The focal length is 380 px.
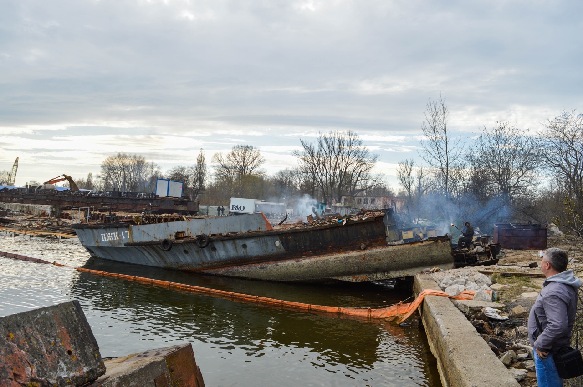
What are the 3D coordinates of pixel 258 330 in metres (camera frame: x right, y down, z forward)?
(-0.61, 2.54, 7.12)

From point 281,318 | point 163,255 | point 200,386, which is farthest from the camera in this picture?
point 163,255

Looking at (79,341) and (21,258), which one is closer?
(79,341)

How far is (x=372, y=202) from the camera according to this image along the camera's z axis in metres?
69.2

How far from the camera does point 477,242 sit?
13359mm

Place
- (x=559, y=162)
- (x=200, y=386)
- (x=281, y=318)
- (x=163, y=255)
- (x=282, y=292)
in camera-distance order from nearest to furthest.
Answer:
(x=200, y=386)
(x=281, y=318)
(x=282, y=292)
(x=163, y=255)
(x=559, y=162)

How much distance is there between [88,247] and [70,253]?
201 cm

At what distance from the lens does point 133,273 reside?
13.0 m

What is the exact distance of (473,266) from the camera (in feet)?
37.2

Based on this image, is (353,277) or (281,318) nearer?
(281,318)

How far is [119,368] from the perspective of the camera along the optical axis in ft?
9.22

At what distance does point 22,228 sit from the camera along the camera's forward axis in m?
24.1

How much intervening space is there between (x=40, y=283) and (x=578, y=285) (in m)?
11.6

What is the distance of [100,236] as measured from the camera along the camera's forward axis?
14.8m

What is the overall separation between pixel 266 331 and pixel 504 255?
10139mm

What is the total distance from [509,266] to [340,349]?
20.6 ft

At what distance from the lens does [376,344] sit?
21.0ft

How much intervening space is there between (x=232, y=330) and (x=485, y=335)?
4.25 metres

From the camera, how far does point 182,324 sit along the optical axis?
7.36 metres

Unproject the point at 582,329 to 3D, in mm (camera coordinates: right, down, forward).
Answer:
(2614, 1228, 3453)

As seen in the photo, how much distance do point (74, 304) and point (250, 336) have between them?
471cm

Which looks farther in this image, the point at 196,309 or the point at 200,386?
the point at 196,309

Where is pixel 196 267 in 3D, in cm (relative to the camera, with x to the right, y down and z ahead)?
(-321, 249, 1291)
